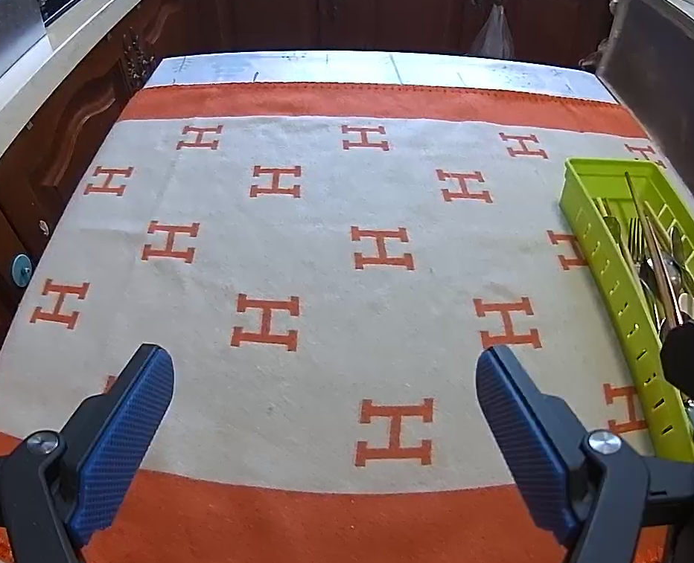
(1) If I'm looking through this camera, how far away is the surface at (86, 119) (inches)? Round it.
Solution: 21 in
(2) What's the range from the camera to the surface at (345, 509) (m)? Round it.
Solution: 0.24 m
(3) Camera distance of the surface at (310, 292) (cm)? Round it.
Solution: 34 cm
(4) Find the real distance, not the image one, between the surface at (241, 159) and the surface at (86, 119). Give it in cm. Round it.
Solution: 30 cm
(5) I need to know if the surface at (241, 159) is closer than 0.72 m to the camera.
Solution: yes
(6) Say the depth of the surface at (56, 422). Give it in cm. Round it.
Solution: 26 cm
